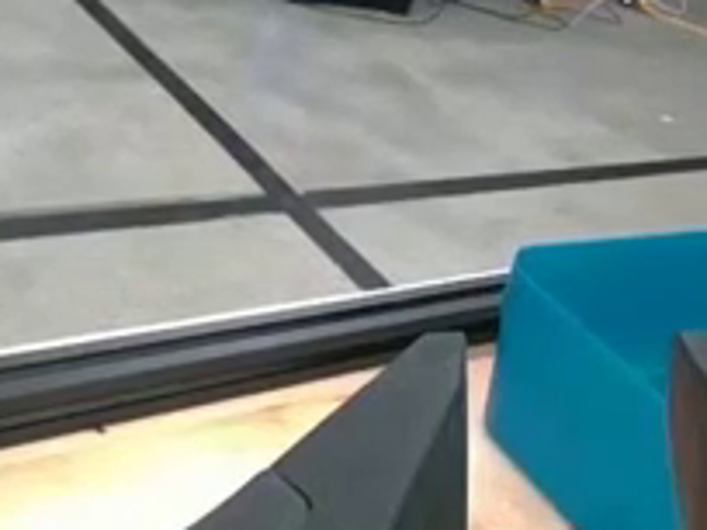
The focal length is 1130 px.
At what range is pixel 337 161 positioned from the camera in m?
2.457

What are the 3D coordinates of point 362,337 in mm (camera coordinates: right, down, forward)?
(4, 26, 415)

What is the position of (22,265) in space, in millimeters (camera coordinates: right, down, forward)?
(-521, -4, 1864)

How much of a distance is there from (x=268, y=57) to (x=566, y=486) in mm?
2582

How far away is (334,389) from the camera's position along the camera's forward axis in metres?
0.407

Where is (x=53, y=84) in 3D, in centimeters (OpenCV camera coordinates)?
(-62.8, -38.6, 244.4)

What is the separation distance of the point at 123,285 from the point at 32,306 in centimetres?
15.4

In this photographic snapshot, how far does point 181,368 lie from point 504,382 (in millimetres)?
111

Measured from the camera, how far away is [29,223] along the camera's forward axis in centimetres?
197.5

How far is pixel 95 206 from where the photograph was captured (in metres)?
2.067

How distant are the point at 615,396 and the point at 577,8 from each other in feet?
12.598

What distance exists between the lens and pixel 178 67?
2691mm

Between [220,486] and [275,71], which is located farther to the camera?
[275,71]

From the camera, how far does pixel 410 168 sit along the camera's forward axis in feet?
8.298

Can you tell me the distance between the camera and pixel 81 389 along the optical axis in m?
0.365

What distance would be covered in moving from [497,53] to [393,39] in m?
0.352

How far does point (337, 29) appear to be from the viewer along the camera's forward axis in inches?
125.52

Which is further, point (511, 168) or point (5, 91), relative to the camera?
point (511, 168)

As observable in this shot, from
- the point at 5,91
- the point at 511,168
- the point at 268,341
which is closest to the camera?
the point at 268,341

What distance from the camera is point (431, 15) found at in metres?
3.495

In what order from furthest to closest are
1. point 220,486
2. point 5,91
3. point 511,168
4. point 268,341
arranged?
point 511,168, point 5,91, point 268,341, point 220,486

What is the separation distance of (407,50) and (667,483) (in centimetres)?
293.3

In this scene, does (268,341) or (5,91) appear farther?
(5,91)
